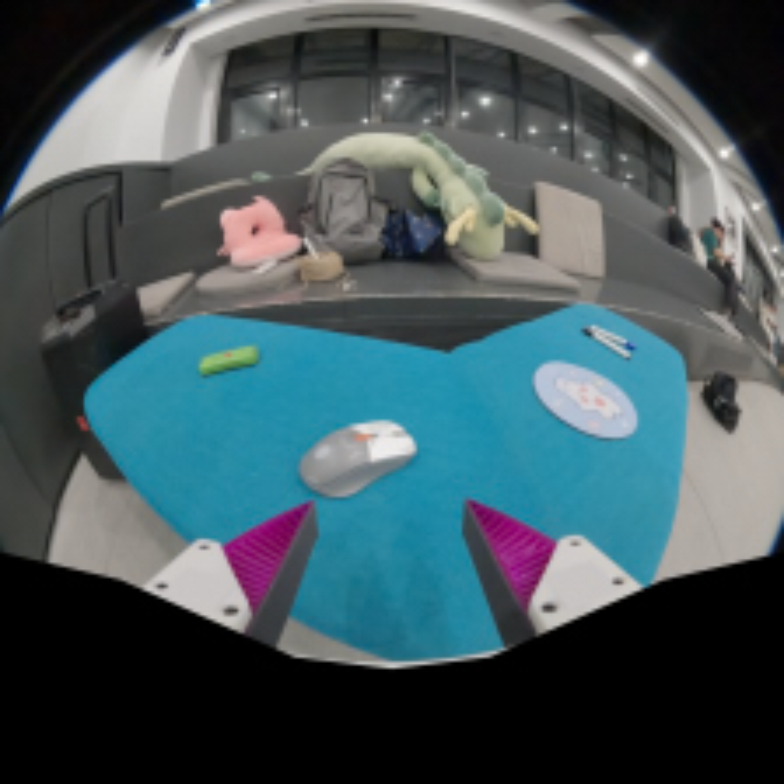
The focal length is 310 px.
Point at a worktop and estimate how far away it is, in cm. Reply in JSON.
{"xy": [201, 491], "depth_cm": 28.2}
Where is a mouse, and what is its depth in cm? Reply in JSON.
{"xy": [358, 456], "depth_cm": 29.6}
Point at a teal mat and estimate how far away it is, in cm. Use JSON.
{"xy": [421, 386], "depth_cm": 45.5}
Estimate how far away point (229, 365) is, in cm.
47.6
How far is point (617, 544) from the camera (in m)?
0.222
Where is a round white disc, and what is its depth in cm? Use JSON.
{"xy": [586, 397], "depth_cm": 42.8}
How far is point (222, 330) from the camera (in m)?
0.629
